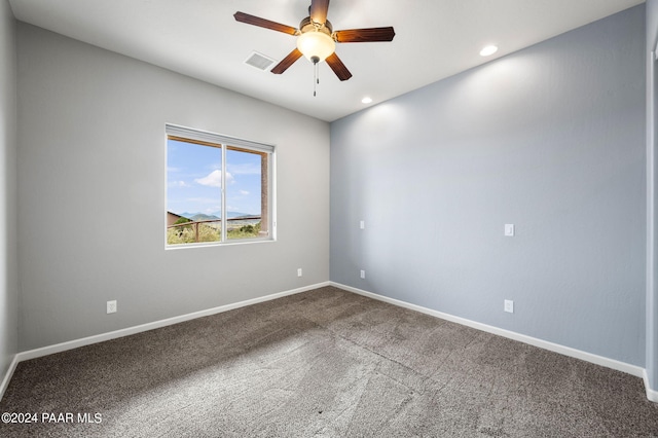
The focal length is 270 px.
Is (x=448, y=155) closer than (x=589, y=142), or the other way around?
(x=589, y=142)

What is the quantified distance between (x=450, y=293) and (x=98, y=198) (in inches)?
148

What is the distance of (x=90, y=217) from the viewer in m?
2.55

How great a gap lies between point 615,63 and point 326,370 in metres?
3.35

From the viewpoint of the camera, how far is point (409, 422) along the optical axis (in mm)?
1636

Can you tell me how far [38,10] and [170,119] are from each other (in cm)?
115

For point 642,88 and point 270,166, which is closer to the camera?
point 642,88

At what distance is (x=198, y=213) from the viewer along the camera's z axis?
3.40 meters

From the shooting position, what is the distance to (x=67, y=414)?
167 cm

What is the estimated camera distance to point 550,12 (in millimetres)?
2141

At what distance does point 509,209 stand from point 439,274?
3.41 ft

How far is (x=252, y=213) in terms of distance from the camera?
394 cm

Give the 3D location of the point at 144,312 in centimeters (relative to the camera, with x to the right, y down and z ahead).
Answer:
(-191, 97, 285)

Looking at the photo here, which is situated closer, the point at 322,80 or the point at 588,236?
the point at 588,236

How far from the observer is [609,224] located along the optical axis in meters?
2.21

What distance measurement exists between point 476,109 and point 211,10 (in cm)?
267

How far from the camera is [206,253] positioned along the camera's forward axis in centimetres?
331

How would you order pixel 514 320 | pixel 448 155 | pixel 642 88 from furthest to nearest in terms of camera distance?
pixel 448 155, pixel 514 320, pixel 642 88

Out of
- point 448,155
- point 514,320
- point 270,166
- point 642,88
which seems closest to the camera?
point 642,88

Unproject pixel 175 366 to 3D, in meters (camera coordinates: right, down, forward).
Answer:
(-1.24, 1.19, 2.22)

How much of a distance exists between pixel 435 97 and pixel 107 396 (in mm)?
4089

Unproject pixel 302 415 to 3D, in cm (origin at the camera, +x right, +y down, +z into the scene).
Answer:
(-16, 121, 168)

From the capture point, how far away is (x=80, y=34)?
2.41m
